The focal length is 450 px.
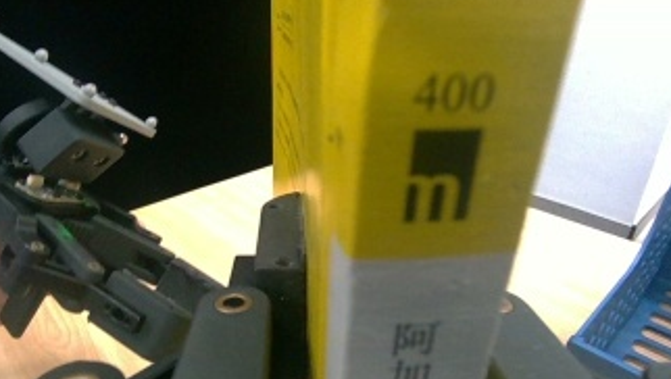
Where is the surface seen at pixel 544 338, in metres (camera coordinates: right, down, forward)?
(0.031, 0.022, 0.069)

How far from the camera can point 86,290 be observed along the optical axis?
0.172m

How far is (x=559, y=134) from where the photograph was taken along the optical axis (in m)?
1.816

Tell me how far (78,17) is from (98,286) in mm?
1085

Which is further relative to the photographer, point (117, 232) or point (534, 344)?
point (117, 232)

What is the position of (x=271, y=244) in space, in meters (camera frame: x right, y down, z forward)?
(-0.012, 0.011, 0.086)

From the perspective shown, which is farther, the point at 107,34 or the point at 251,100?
the point at 251,100

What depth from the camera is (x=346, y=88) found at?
0.038 m

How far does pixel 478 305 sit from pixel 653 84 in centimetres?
186.6

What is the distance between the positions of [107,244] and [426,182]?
0.749ft

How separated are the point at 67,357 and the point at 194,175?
117.0cm

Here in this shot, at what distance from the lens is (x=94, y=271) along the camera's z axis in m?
0.171

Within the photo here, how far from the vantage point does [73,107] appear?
20.8 centimetres

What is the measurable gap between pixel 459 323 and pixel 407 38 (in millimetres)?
30

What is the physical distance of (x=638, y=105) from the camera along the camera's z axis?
161.0 cm

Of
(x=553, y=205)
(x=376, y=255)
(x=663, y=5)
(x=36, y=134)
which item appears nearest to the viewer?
(x=376, y=255)

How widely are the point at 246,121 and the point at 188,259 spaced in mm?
1150

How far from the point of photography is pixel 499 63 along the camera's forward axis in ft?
0.118

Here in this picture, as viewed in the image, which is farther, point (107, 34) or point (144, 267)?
point (107, 34)

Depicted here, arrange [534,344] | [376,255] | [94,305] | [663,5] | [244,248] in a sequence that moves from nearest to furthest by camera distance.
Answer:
[376,255] < [534,344] < [94,305] < [244,248] < [663,5]

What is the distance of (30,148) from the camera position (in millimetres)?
197

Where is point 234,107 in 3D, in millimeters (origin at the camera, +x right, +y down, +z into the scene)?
(-335, -271, 1479)

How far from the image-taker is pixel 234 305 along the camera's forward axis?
7.3cm
